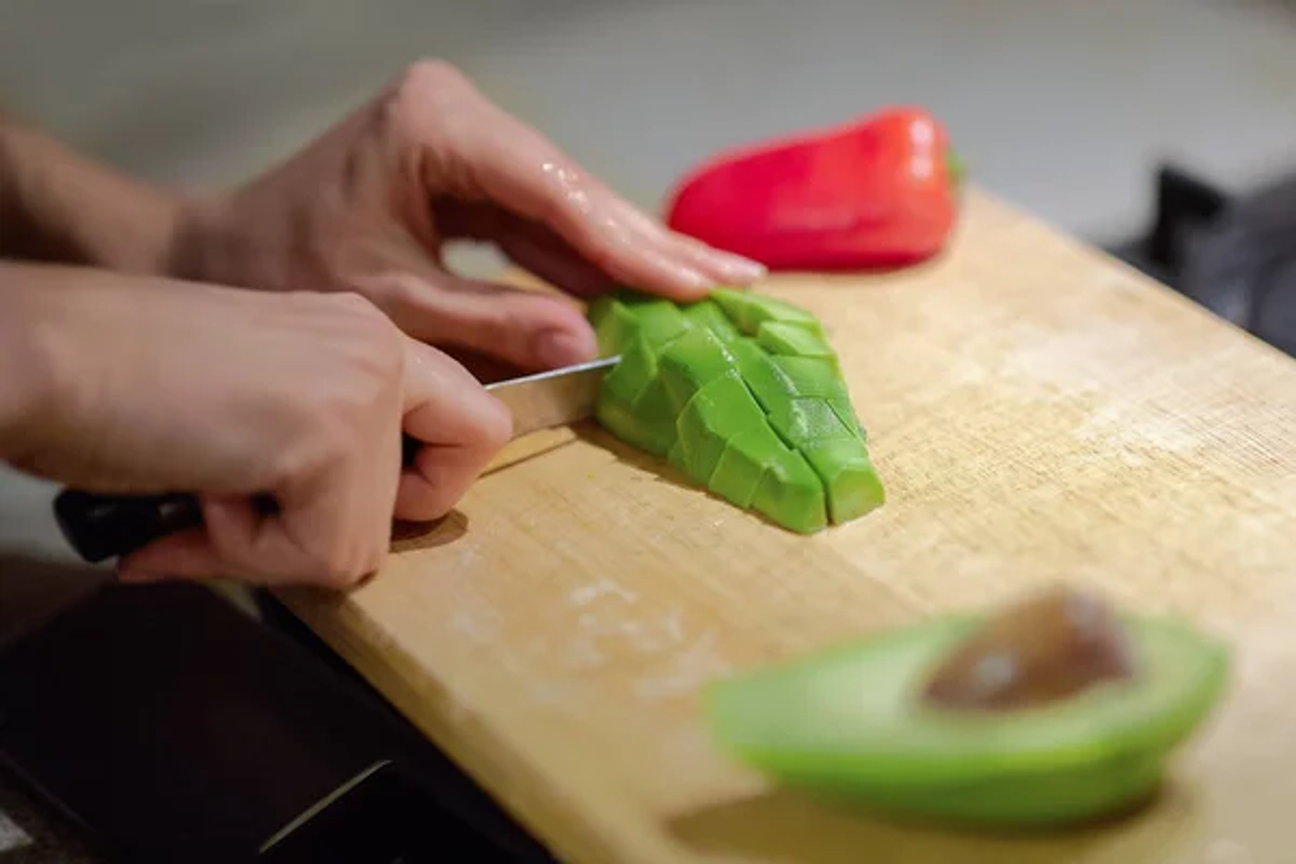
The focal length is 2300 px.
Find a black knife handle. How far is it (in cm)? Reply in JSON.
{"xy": [141, 515], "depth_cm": 64.5}
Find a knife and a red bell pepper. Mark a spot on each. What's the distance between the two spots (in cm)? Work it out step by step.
Knife: pixel (184, 513), depth ≈ 64.8 cm
Red bell pepper: pixel (828, 195), depth ≈ 78.5 cm
Offset in the image plane ≈ 21.8 cm
Depth offset = 78.5 − 64.8 = 13.7 cm
Straight-line distance = √(offset in the image plane² + depth offset²) = √(21.8² + 13.7²) = 25.7 cm
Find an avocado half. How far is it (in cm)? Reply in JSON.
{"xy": [962, 750], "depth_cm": 53.2}
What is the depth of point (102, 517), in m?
0.649
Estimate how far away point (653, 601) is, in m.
0.633
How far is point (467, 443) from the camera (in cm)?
65.0
